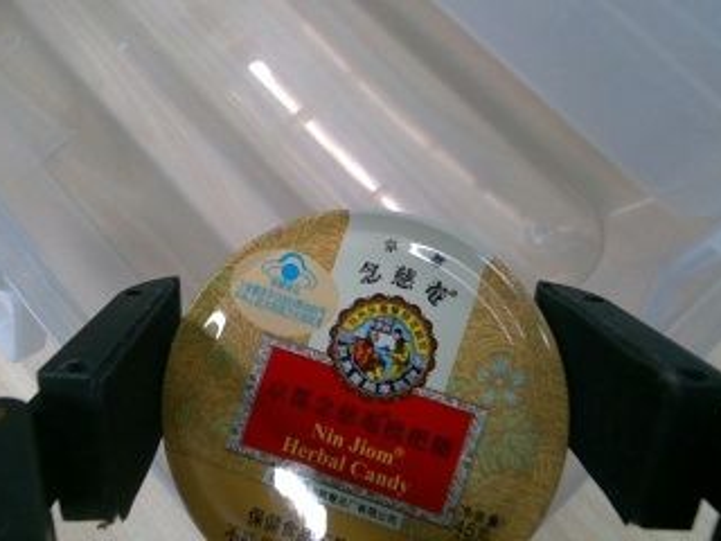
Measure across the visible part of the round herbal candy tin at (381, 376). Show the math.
True span ≈ 5.8 cm
Endpoints: (167, 376), (562, 376)
Span in the image = 562 − 167 = 395 px
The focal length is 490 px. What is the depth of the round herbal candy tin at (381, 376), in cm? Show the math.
Depth = focal length × true span / span in the image = 490 × 5.8 / 395 = 7.2 cm
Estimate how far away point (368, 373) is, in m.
0.072
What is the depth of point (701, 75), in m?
0.231
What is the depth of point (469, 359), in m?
0.071
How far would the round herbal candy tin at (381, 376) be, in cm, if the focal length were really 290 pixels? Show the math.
Depth = focal length × true span / span in the image = 290 × 5.8 / 395 = 4.3 cm
